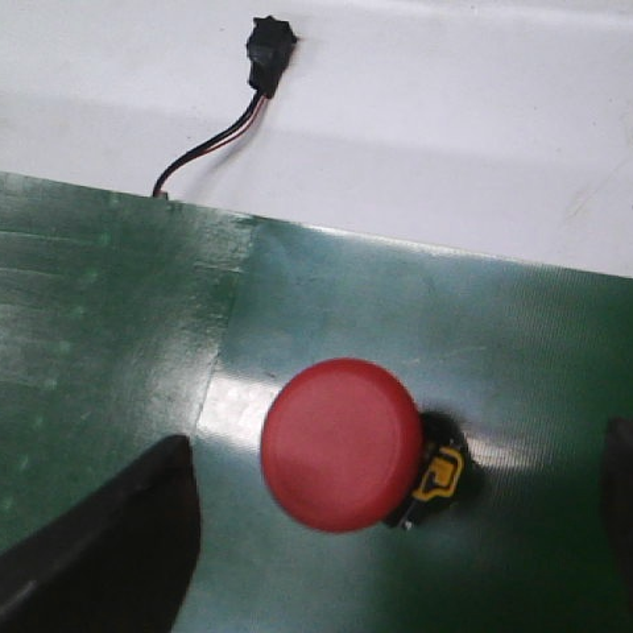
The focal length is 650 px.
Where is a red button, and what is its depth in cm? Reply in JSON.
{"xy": [342, 438], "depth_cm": 13.8}
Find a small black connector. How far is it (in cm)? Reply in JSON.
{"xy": [272, 40], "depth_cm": 34.1}
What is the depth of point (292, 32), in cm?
34.6
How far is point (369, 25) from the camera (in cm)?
34.8
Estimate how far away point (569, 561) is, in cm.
19.7
